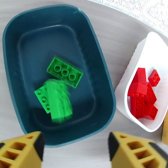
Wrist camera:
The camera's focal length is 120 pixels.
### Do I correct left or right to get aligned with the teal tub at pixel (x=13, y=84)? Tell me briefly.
Left for the teal tub at pixel (x=13, y=84).

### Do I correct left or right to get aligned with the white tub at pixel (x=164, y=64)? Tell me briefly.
Right for the white tub at pixel (x=164, y=64).

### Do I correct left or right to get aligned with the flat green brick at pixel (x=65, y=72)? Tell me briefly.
Left for the flat green brick at pixel (x=65, y=72).

